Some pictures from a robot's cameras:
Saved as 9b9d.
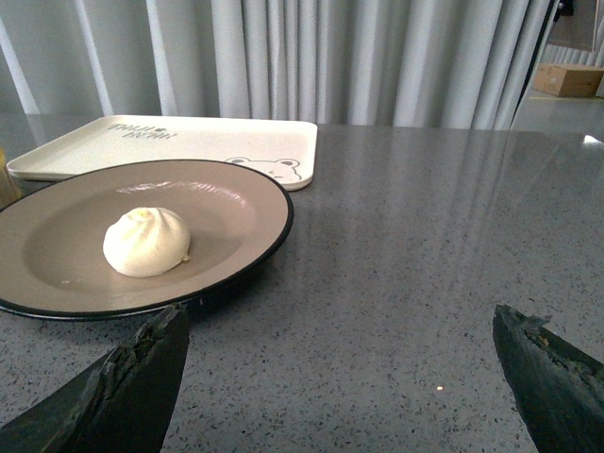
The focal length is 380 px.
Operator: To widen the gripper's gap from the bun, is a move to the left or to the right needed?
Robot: Right.
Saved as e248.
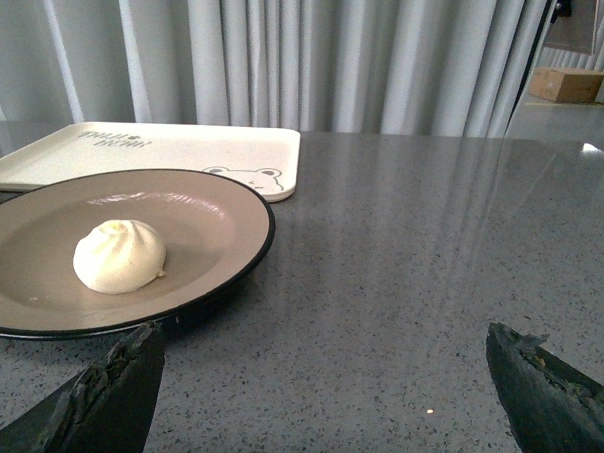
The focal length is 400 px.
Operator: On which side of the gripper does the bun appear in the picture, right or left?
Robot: Left.
